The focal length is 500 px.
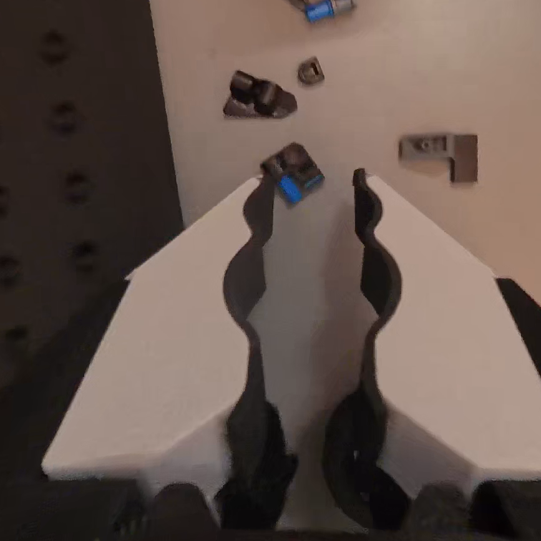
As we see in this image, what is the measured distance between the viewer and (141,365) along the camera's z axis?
8.0cm

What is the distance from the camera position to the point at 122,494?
0.212ft

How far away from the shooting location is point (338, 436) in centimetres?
16.7

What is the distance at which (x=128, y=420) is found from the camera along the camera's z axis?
0.237ft

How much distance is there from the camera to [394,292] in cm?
9.2

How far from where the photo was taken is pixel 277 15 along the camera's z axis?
0.535ft

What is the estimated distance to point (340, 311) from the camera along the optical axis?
16.8 cm

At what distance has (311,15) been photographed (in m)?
0.16

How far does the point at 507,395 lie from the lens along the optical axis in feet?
0.23
